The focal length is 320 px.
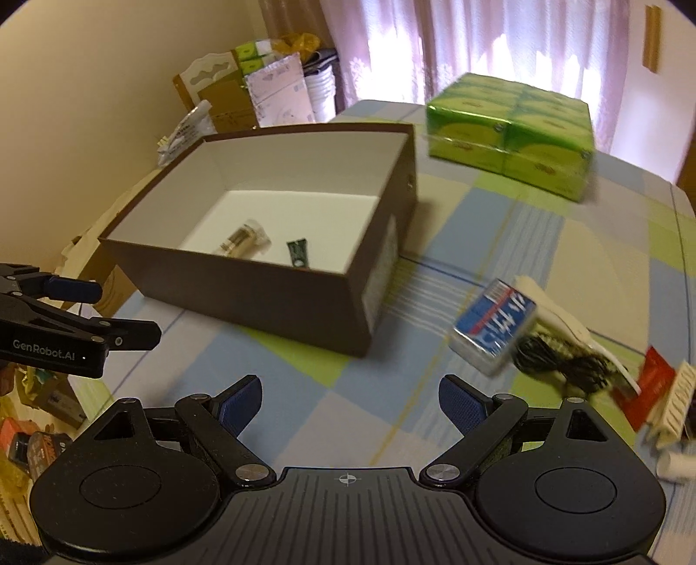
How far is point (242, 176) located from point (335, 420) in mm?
416

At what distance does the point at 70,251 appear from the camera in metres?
1.136

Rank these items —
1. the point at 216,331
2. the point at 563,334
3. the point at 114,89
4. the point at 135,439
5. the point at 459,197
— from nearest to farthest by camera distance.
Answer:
the point at 135,439 → the point at 563,334 → the point at 216,331 → the point at 459,197 → the point at 114,89

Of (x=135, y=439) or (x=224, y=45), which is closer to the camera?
(x=135, y=439)

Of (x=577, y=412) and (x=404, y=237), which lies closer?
(x=577, y=412)

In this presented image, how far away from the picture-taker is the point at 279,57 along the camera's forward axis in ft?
3.681

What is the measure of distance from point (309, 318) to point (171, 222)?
12.39 inches

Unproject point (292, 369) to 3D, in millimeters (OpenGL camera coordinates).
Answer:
(-51, -67, -308)

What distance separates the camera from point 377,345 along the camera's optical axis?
309mm

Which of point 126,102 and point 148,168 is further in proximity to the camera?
point 148,168

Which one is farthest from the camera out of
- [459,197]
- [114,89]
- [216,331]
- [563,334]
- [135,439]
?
[114,89]

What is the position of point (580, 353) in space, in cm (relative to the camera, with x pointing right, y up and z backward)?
(20.6, -4.6, -22.9)

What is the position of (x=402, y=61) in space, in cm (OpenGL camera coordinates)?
(27.0, 114.6, -123.1)

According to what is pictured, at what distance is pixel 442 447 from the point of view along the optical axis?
0.240m

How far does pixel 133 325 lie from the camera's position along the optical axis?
6.62 inches

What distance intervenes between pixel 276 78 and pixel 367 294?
1234 millimetres

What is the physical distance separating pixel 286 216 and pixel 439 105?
0.289 meters

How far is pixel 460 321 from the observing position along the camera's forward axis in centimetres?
27.7

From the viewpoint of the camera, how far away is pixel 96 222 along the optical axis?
48.96 inches

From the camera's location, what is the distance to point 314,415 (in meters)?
0.276

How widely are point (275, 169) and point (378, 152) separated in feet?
0.556

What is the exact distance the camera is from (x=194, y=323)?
1.195 feet

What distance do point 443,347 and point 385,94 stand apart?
5.256 ft
